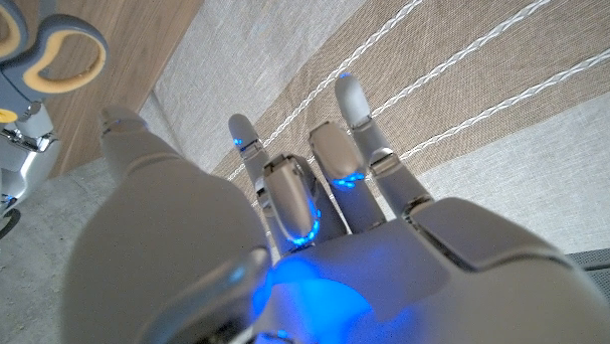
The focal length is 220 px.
Q1. am i right that the striped curtain at (472,82) is further from camera than the point at (555,242)
A1. No.

Q2. i need the depth for the point at (519,93)
Answer in millimetres.
A2. 361 mm.

Q3. Is the point at (99,178) nearer to the camera than the point at (521,249), or the other way round?
A3. The point at (521,249).

Q4. How long would a straight line from the point at (194,39) to the point at (90,154) be, in millimetres?
A4. 478 mm.

